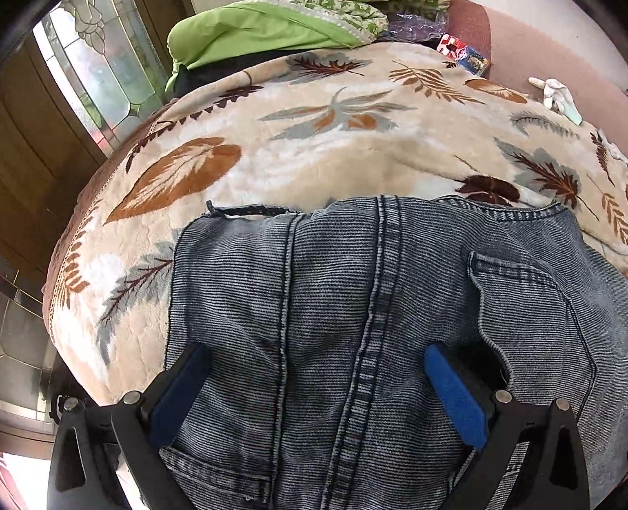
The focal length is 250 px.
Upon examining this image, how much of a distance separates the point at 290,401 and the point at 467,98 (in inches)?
16.30

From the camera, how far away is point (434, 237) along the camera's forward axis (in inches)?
3.83

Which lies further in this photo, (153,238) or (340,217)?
(153,238)

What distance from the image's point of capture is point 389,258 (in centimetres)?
9.5

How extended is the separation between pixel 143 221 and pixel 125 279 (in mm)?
59

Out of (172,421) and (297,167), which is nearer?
(172,421)

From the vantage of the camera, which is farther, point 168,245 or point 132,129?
point 132,129

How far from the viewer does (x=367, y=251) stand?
98 mm

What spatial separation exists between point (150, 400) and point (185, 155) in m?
0.253

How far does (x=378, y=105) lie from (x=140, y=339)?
322mm

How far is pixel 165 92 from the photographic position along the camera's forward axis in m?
0.648

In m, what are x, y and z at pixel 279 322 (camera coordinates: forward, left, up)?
(0.096, 0.014, -0.027)

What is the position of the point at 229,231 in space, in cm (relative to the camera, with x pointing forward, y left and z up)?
(12.1, 4.2, 1.2)

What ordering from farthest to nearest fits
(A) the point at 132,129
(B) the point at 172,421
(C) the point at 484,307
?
1. (A) the point at 132,129
2. (C) the point at 484,307
3. (B) the point at 172,421

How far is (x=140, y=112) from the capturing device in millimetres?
588

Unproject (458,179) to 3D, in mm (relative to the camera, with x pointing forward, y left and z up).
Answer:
(172, -116, 63)

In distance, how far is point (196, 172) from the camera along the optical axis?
0.213m

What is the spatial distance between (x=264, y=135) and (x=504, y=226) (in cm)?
23.0

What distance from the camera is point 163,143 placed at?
0.263m

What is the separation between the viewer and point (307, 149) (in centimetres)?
20.0

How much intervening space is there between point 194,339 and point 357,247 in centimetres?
8.4

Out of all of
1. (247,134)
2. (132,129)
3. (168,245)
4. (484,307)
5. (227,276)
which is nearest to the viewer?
(484,307)

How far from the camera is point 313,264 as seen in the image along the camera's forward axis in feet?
0.331
